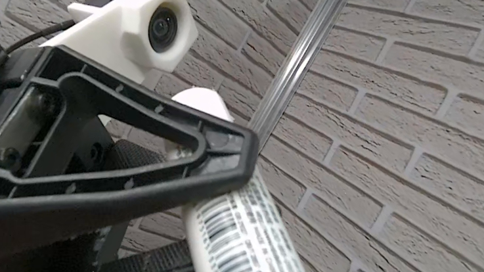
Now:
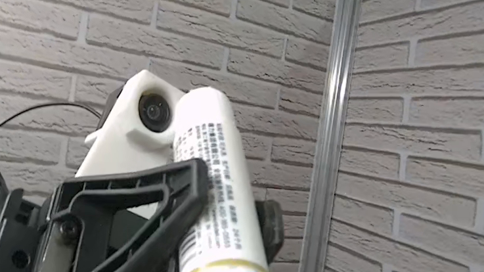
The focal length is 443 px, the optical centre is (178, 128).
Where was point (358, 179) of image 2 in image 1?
[286, 149]
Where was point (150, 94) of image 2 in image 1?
moved
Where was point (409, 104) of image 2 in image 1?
[361, 98]
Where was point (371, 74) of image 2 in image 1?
[338, 56]
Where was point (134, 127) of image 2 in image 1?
moved
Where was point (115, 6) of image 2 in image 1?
out of view
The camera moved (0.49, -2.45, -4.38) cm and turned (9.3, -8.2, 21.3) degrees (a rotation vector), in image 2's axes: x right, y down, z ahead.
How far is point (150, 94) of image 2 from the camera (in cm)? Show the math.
In image 1: it moved, so can't triangulate
Depth by eye: about 23.7 cm
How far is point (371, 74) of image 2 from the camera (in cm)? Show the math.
In image 1: (338, 56)
Lens distortion: small
Corrected for the turn = (338, 56) rotated by (-9.3, 8.2, -21.3) degrees = (382, 58)
Shift in y = 58 - 74 = -16 px
Pixels from centre = 58 - 128 = -70 px
Depth = (focal length * move down - pixels from centre * move ahead) / shift = (443 * (-2.45) - (-70) * (-4.38)) / (-16) = (-1085.35 - 306.6) / (-16) = -1391.95 / (-16) = 87.0 cm
